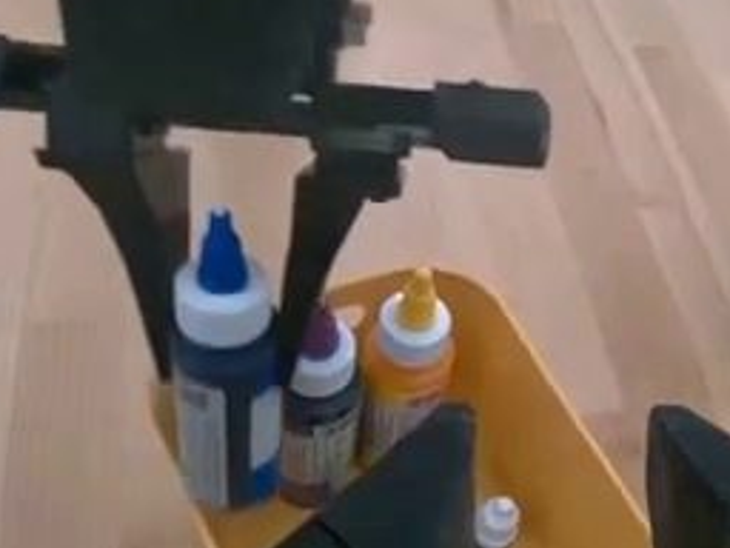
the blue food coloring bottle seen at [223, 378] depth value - 0.280 metres.
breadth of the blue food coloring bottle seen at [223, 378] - 0.029 metres.
